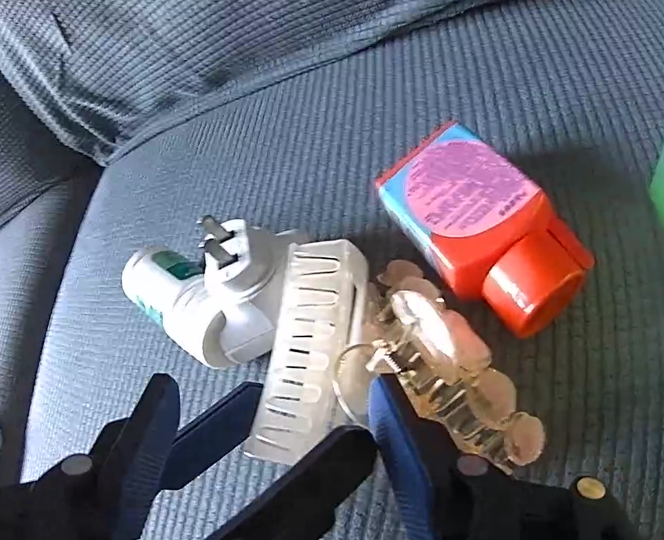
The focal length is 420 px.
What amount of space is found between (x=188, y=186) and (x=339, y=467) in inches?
9.73

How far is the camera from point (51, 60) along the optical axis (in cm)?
27.2

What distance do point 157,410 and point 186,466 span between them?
4.8 cm

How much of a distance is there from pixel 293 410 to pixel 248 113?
0.233 m

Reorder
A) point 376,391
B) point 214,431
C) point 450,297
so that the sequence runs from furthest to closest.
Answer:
point 450,297 > point 214,431 > point 376,391

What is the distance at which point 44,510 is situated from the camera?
5.5 centimetres

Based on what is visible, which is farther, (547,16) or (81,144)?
(81,144)

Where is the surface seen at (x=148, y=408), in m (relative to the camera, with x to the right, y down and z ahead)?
(-0.043, 0.034, 0.091)

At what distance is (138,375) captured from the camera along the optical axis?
9.23 inches

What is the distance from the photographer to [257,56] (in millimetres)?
277

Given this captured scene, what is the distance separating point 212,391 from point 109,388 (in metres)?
0.095

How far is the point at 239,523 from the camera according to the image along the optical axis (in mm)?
78

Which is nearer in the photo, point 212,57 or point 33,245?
point 212,57

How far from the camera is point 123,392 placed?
23.6 cm

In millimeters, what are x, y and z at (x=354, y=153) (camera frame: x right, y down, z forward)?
(13, -64, 229)

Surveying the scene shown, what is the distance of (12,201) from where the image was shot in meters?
0.416

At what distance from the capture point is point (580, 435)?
0.125 m

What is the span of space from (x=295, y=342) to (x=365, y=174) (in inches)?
4.31

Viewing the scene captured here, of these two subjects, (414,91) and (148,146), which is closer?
(414,91)

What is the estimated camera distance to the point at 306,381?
139 mm

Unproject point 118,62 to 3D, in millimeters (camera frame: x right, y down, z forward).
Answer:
(-166, -169, 279)

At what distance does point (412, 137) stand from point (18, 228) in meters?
0.476

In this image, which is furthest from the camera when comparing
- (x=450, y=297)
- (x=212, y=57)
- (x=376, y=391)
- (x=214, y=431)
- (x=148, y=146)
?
(x=148, y=146)
